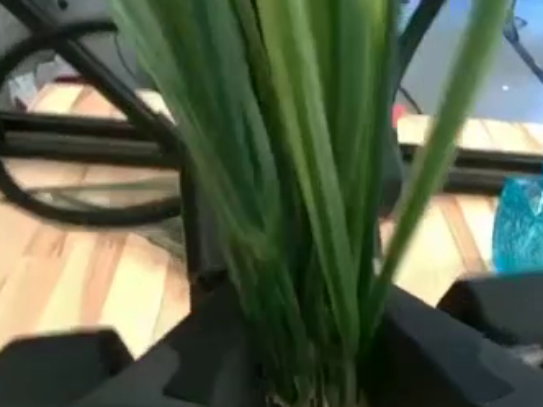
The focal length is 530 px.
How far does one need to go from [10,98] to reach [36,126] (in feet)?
0.27

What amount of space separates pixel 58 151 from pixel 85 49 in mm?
128

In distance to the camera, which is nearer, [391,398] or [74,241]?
[391,398]

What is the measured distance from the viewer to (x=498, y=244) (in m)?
0.51

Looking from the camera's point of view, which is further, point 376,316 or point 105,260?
point 105,260

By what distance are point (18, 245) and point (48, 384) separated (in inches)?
15.04

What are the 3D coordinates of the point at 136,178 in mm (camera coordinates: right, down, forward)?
(-149, -27, 583)

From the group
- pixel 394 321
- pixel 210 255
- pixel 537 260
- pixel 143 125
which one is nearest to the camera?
pixel 394 321

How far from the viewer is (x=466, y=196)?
0.61m

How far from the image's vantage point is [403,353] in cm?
7.9

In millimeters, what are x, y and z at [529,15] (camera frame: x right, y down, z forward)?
(1865, -1362, 3853)

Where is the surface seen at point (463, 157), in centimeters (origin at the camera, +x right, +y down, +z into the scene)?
(23.2, -5.5, 64.4)

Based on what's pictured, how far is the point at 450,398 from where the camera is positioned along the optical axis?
65 mm

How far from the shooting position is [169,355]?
0.225 feet

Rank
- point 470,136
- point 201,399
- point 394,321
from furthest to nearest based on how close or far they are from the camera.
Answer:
1. point 470,136
2. point 394,321
3. point 201,399

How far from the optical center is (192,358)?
68 mm

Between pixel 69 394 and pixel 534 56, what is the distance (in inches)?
144.48

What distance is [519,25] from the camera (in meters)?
3.68

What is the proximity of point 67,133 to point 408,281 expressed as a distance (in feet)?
1.37

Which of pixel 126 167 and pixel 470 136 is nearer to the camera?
pixel 126 167

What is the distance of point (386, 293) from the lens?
91 millimetres

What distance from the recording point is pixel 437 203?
0.59 meters
